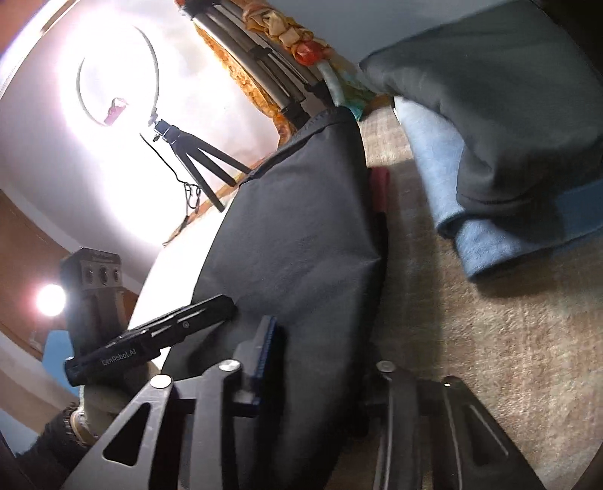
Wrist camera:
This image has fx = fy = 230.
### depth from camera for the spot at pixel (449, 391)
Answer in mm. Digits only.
60

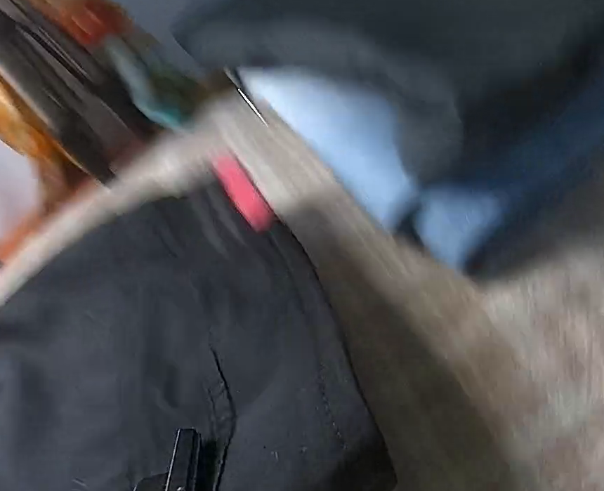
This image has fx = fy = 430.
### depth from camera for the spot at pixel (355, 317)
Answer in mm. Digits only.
148

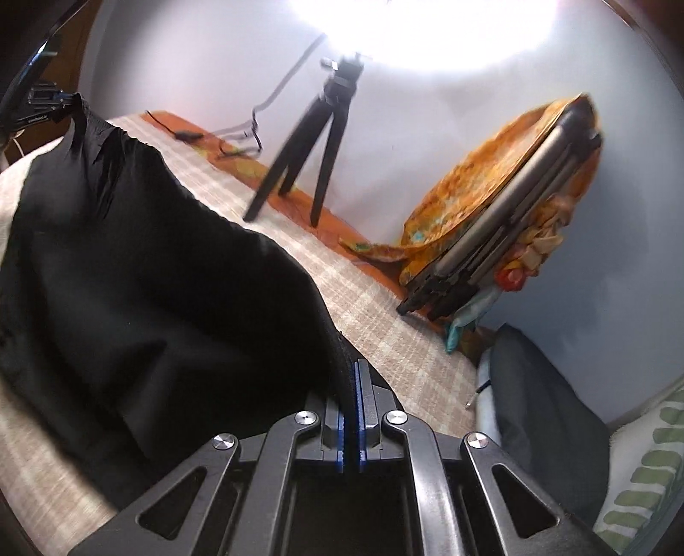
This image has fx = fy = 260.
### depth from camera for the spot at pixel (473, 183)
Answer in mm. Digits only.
217

